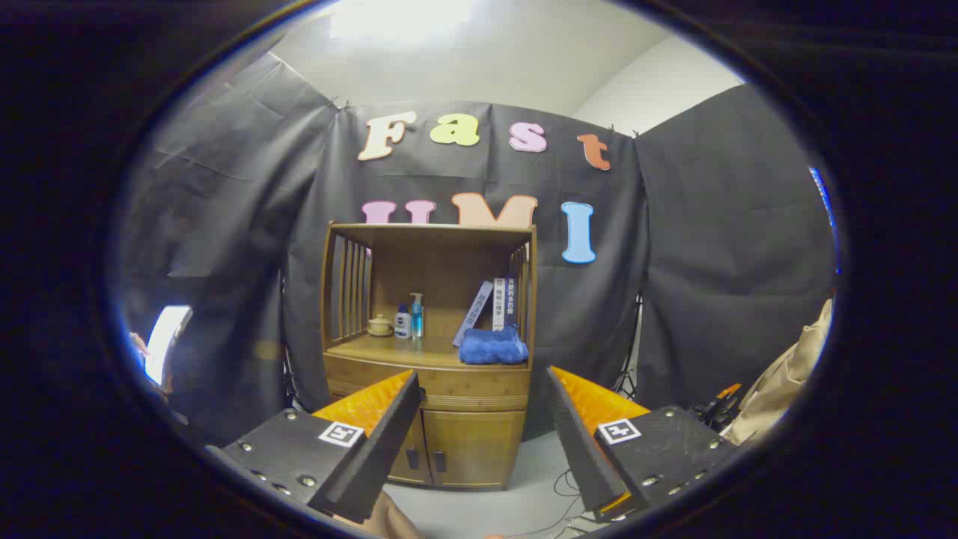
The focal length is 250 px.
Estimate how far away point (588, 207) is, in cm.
103.6
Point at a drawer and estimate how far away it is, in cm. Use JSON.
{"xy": [483, 390], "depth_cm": 54.1}
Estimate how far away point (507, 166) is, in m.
1.017
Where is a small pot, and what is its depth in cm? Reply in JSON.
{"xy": [380, 328], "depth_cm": 79.3}
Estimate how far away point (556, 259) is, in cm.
100.5
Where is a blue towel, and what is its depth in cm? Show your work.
Pixel: (490, 346)
Endpoints: (460, 345), (525, 345)
Apparent size = 525 - 460 = 65 px
Physical size ~ 15.9 cm
Distance from the camera = focal length * physical size / apparent size = 250 * 15.9 / 65 = 61.2 cm
